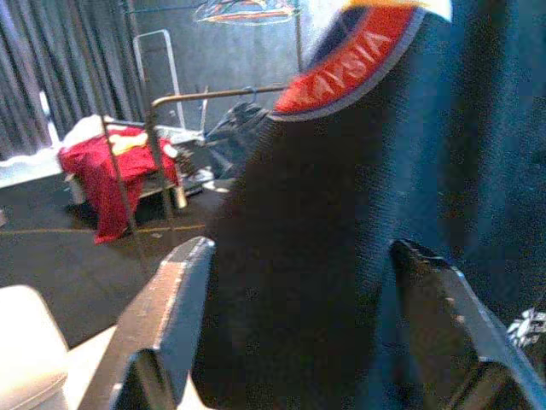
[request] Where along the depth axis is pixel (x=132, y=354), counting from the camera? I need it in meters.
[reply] 0.064 meters or so.
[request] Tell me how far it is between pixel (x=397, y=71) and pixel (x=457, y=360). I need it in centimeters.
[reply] Around 7.2 centimeters.
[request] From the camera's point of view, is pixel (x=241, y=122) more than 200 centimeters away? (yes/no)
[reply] no
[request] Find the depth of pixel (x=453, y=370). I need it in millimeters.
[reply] That's 71 millimeters.
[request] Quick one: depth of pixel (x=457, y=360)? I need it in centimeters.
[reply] I'd estimate 7.0 centimeters.
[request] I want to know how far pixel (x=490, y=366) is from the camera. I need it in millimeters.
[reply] The depth is 64 millimeters.
